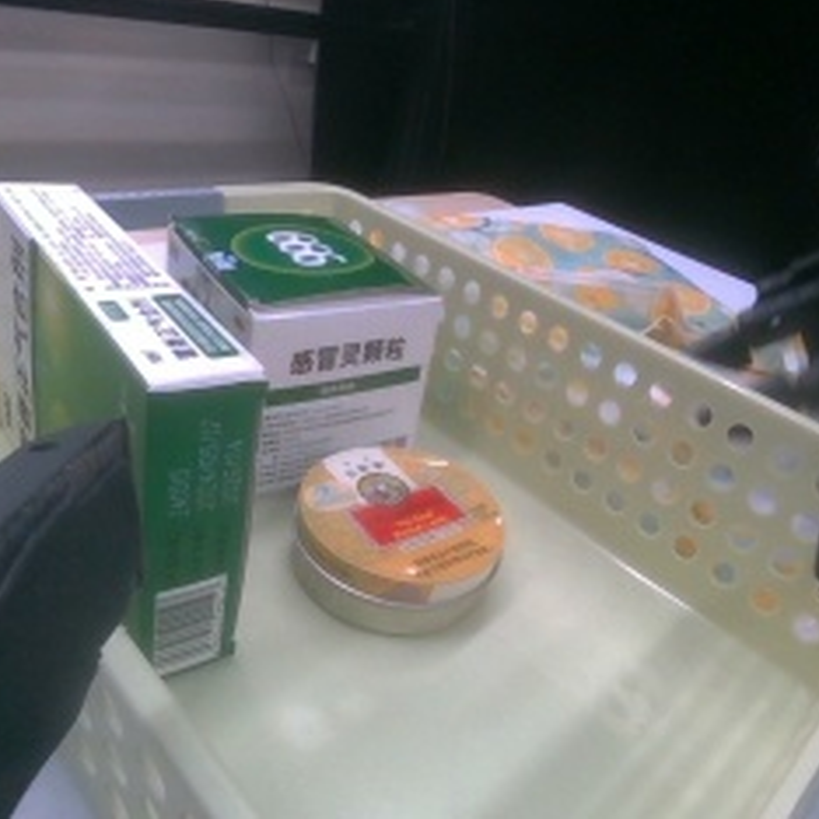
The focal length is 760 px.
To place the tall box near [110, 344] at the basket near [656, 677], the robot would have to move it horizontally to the right in the image.
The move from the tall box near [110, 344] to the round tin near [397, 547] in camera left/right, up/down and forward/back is 7 cm to the right, 6 cm down and 6 cm forward.
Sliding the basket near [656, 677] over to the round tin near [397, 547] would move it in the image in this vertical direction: up.
